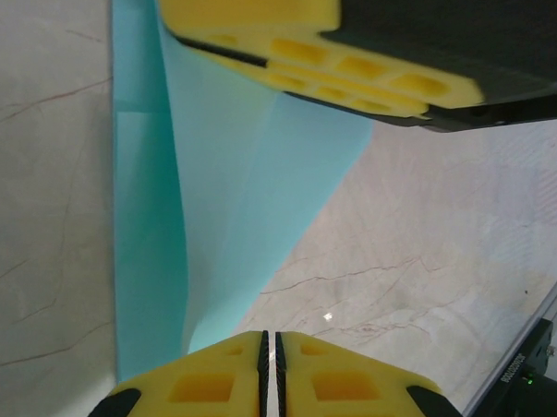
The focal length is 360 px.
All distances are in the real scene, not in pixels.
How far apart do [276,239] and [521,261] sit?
0.284 m

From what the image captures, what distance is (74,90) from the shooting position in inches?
2.97

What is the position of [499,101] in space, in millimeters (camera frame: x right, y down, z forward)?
(40, -19, 66)

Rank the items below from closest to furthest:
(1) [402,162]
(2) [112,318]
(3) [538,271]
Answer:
(2) [112,318]
(1) [402,162]
(3) [538,271]

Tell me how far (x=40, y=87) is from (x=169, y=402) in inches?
2.57

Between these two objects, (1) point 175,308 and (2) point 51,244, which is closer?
(2) point 51,244

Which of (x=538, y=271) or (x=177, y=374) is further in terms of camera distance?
(x=538, y=271)

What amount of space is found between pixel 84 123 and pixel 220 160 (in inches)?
1.41

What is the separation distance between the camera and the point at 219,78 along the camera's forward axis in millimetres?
96

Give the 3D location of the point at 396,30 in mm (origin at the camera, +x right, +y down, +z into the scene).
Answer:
(16, -24, 49)

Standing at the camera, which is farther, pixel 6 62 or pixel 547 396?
pixel 547 396

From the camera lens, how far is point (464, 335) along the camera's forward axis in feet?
0.833

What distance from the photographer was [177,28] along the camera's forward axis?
0.225ft

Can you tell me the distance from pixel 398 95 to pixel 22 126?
0.261ft

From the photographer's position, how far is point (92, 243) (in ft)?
0.272

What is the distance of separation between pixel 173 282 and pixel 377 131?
99 mm

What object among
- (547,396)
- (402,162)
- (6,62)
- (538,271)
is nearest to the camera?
(6,62)

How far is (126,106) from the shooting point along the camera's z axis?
3.26 inches

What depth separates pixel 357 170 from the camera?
143 mm

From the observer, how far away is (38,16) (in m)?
0.069

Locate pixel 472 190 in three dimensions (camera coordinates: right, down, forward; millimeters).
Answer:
(116, -11, 219)

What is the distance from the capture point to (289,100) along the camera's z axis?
11.4 cm
